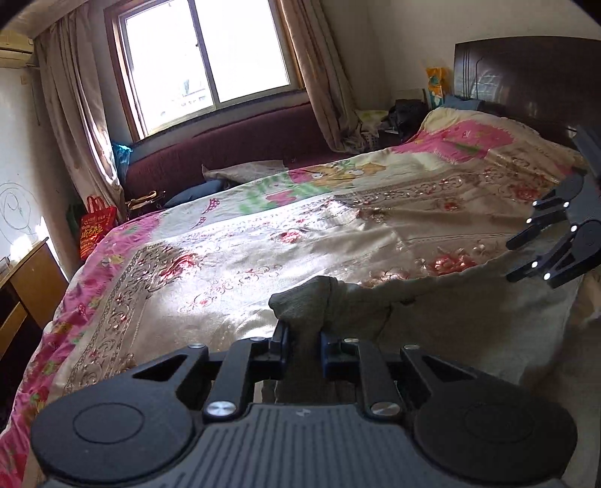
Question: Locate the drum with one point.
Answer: Can't see any drum

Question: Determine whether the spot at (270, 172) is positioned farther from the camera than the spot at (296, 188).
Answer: Yes

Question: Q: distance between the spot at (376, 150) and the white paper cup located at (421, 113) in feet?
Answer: Not in the image

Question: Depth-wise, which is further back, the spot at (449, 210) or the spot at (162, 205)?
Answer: The spot at (162, 205)

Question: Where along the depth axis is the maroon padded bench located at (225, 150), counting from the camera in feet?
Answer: Approximately 6.2 feet

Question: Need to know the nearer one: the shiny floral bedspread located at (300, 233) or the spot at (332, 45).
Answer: The shiny floral bedspread located at (300, 233)

